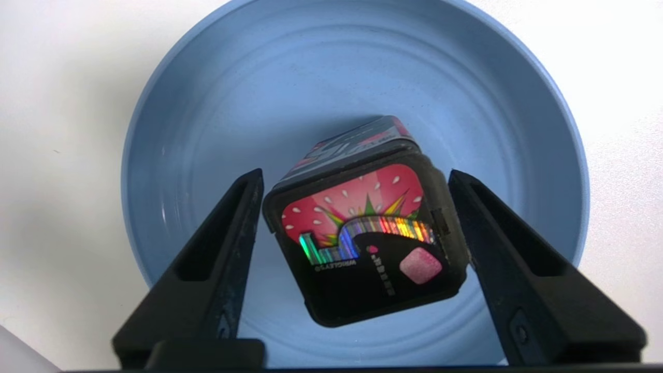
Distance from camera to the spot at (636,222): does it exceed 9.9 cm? Yes
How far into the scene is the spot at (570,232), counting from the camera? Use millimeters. 140 mm or so.
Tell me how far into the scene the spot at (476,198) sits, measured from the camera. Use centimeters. Somewhere near 10.1 cm.
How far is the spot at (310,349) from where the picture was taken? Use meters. About 0.190 m.
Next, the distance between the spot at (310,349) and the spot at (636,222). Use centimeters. Around 17.8 cm, point to point.
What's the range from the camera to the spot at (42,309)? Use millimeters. It's roughly 232 mm from the lens.
